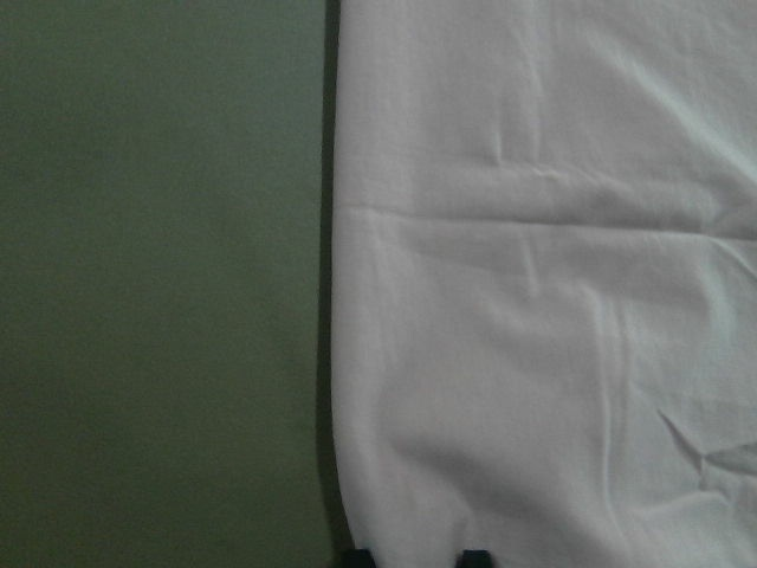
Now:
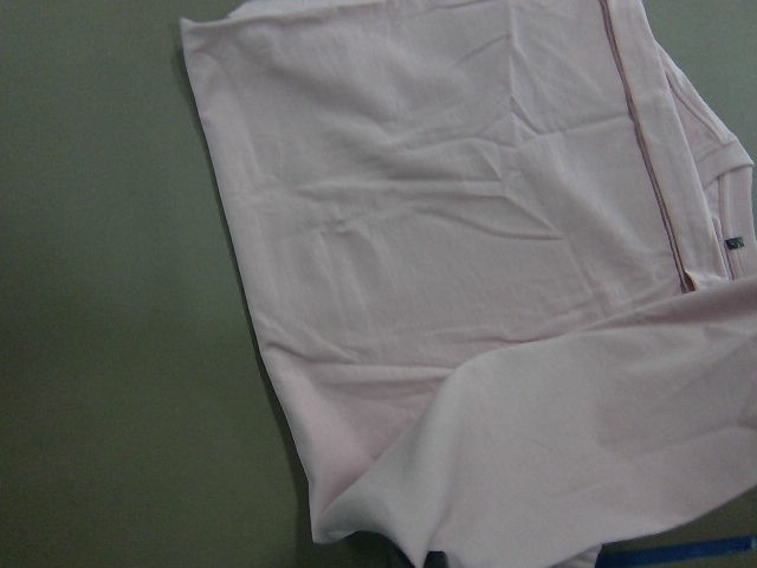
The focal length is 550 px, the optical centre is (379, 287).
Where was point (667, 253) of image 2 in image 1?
out of view
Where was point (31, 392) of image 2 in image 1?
out of view
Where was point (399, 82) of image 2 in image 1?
out of view
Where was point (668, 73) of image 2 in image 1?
out of view
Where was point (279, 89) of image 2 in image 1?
out of view
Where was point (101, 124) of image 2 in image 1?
out of view
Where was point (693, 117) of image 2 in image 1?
out of view
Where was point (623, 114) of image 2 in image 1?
out of view
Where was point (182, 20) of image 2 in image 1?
out of view
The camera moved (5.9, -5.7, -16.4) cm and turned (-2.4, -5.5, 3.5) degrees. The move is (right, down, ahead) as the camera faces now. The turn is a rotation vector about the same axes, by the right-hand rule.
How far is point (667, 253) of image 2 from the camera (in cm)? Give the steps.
Match in image 1: out of view, so can't triangulate
Depth by eye ≈ 36.7 cm
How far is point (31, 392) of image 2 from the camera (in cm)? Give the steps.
Match in image 1: out of view, so can't triangulate
Depth by eye ≈ 30.5 cm
